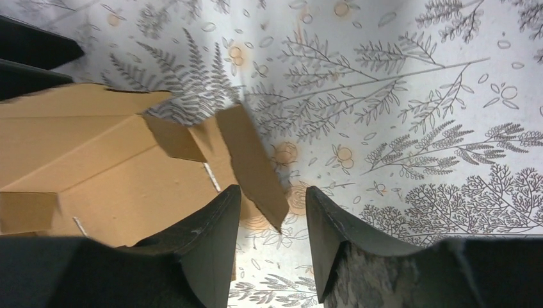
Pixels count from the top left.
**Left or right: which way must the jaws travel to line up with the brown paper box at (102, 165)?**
left

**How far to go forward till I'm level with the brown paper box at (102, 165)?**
71 mm

